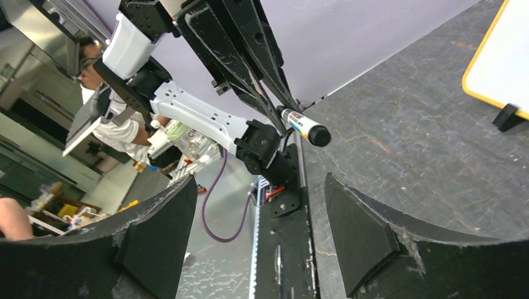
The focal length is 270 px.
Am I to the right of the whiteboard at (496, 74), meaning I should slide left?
No
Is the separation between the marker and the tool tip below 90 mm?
Yes
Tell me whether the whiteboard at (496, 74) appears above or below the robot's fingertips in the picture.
Above
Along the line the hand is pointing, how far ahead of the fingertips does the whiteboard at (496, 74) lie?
Around 238 mm
